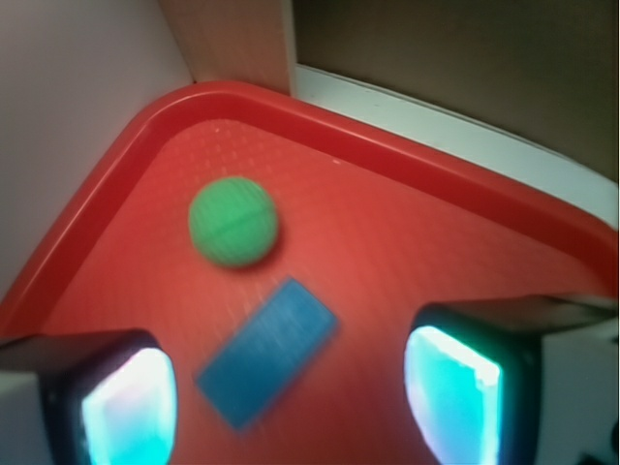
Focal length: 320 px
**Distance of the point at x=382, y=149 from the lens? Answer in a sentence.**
The point at x=382, y=149 is at a depth of 6.4 inches.

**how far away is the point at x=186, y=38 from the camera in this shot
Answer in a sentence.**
The distance between the lens and the point at x=186, y=38 is 6.6 inches.

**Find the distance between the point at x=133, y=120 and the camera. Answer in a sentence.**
The point at x=133, y=120 appears at a camera distance of 6.9 inches.

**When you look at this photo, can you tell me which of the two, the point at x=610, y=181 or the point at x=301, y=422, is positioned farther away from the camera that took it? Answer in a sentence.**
Of the two, the point at x=610, y=181 and the point at x=301, y=422, the farther is the point at x=610, y=181.

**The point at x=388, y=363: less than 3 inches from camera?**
No.

